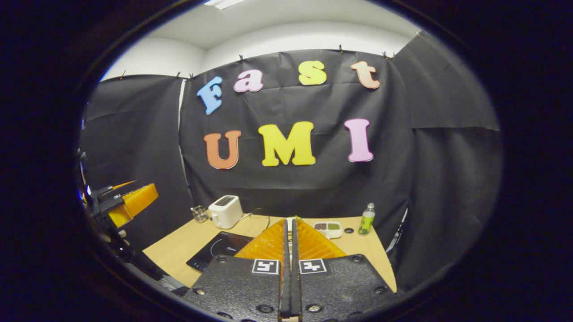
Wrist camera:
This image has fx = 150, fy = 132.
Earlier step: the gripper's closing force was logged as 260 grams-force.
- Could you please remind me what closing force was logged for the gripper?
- 260 grams-force
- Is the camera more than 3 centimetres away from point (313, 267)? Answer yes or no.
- yes
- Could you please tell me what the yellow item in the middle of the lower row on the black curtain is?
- A letter M
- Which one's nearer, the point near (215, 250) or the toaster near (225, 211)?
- the point near (215, 250)
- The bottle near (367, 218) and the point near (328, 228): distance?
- 22.7 centimetres
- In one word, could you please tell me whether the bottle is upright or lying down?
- Upright
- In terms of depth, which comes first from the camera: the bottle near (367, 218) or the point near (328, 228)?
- the bottle
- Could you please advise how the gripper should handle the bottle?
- Grip it gently around the middle and keep it upright.
